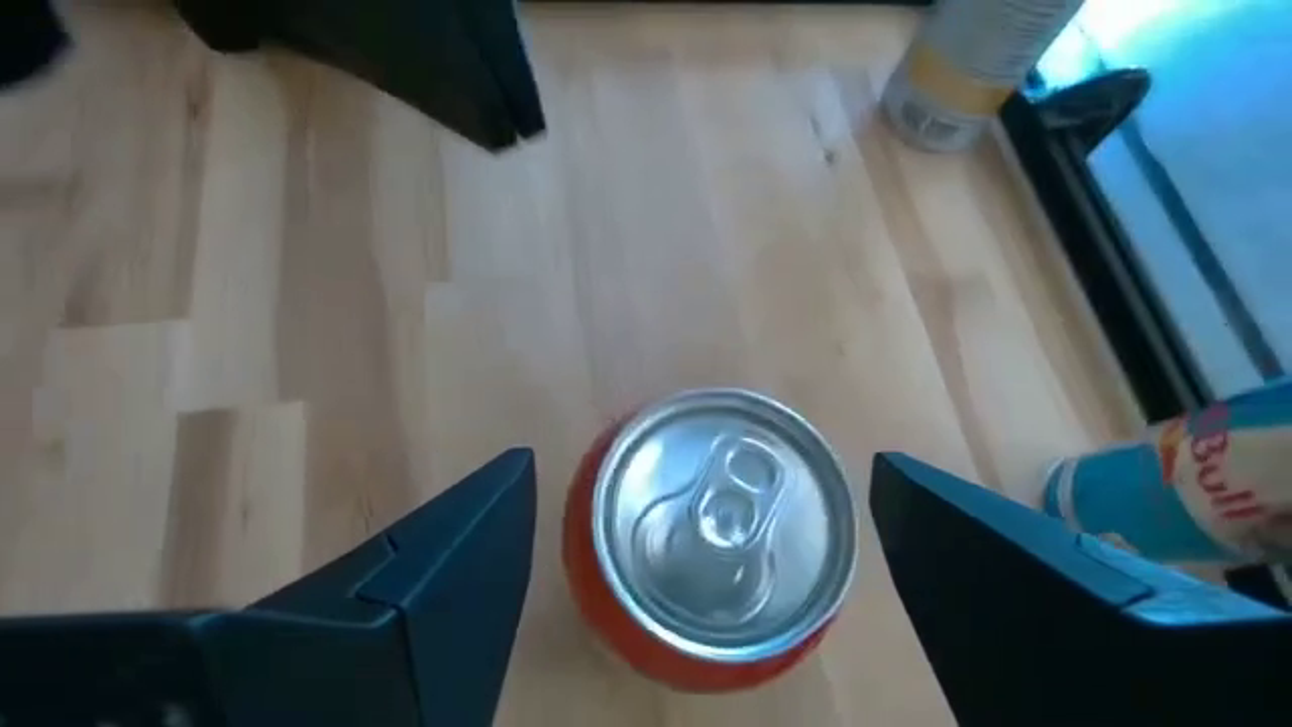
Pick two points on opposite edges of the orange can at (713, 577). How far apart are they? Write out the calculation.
Actual size ≈ 5.9 cm
Edges: (700, 390), (721, 688)
Apparent size = √((721 − 700)² + (688 − 390)²) = 299 px
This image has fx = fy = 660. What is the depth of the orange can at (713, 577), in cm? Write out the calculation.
Depth = focal length × actual size ÷ apparent size = 660 × 5.9 ÷ 299 = 13.0 cm
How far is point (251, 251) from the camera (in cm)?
27.1
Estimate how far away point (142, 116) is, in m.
0.29
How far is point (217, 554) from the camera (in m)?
0.22
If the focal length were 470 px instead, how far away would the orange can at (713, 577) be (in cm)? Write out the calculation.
Depth = focal length × actual size ÷ apparent size = 470 × 5.9 ÷ 299 = 9.3 cm
